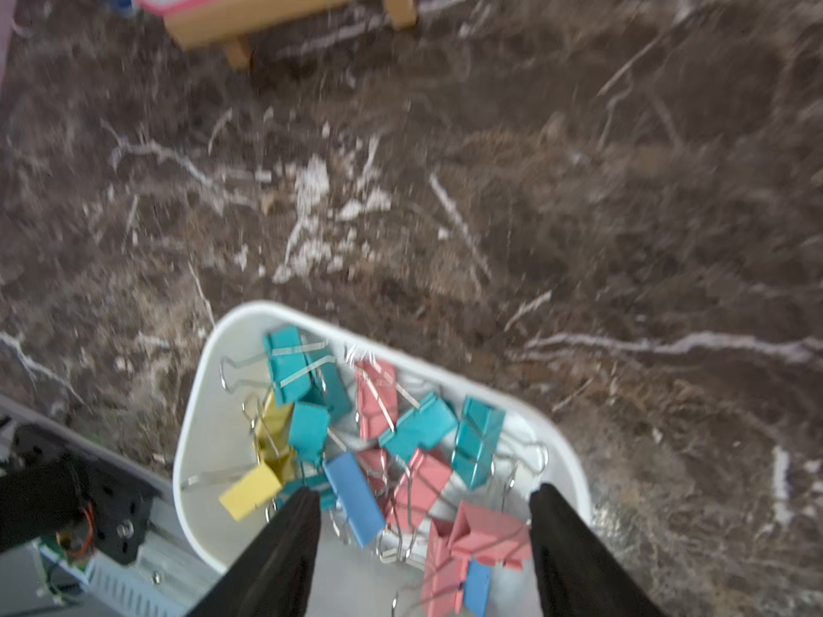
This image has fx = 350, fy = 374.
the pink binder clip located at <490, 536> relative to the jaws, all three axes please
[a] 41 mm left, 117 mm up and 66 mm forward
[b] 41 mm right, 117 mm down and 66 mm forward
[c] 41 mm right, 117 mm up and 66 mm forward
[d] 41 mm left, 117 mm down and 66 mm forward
b

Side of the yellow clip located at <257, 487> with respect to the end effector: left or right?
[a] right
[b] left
b

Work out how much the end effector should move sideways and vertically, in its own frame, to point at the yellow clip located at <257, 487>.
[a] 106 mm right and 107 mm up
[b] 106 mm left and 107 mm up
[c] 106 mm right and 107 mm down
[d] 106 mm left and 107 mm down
d

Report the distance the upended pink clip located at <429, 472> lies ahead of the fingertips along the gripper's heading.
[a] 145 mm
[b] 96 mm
b

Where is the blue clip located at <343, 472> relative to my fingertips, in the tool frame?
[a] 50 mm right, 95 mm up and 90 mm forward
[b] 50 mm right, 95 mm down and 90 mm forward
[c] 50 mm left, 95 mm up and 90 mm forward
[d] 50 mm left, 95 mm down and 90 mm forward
d

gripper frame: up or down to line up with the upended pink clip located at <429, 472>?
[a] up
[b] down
b

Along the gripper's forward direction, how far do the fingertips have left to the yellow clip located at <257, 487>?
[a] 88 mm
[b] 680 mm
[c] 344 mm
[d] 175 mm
a

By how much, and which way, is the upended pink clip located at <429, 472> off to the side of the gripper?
5 mm right

